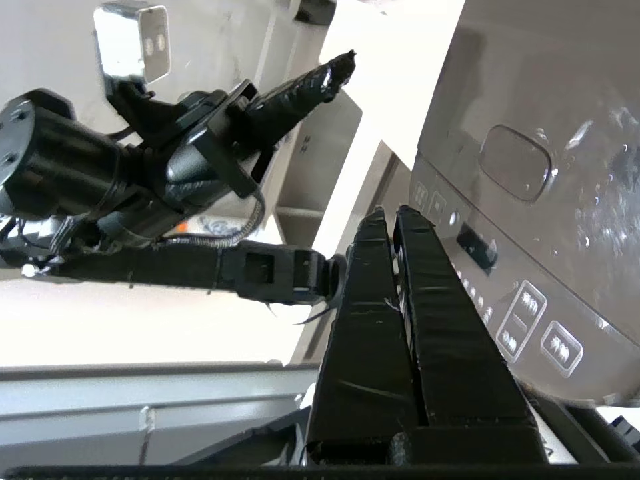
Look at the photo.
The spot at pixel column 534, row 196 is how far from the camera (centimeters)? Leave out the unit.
23.6
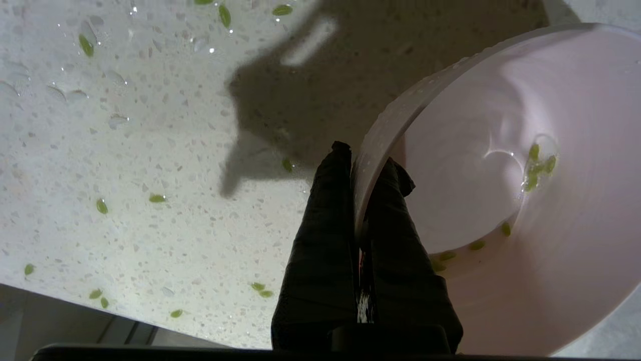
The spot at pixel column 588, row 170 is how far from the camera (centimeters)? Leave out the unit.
16.0
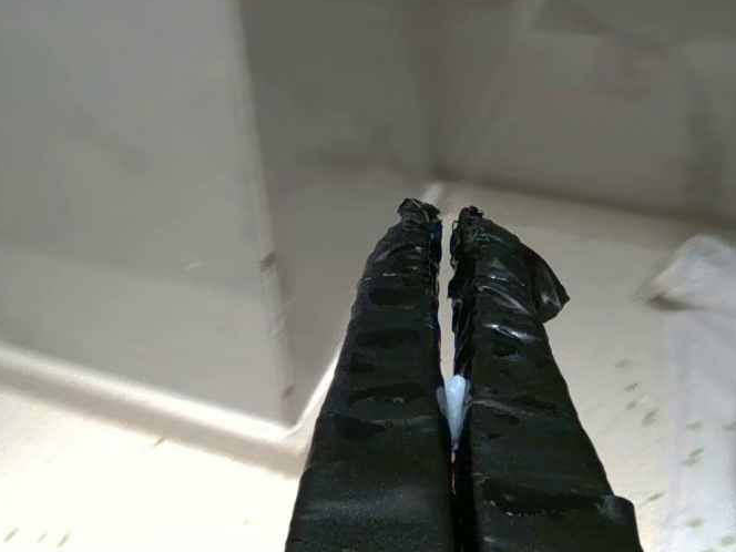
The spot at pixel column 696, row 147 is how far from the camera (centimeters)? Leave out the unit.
74.8
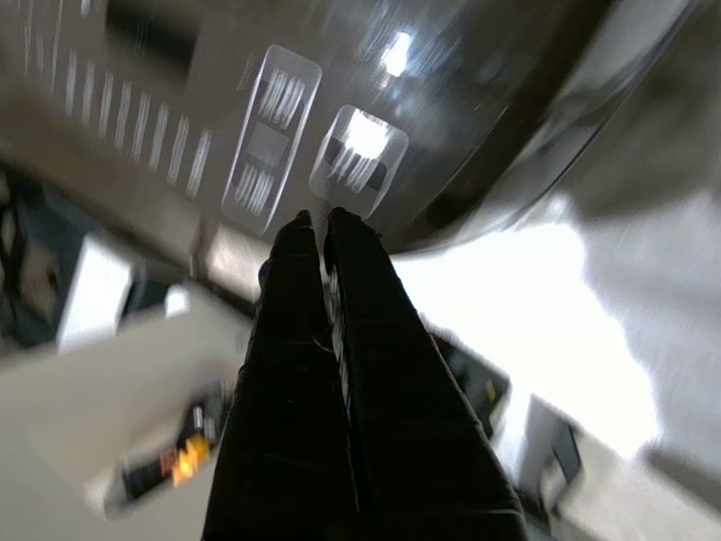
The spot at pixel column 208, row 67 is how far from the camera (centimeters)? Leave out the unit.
18.4
